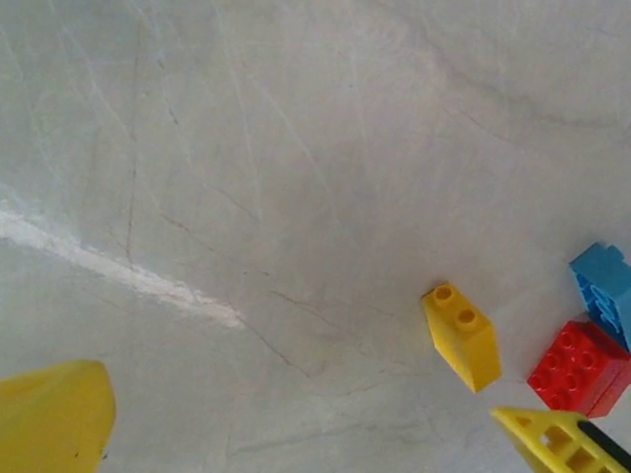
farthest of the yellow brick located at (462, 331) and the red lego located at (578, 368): red lego
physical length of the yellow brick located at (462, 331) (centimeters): 4.8
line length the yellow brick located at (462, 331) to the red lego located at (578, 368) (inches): 4.5
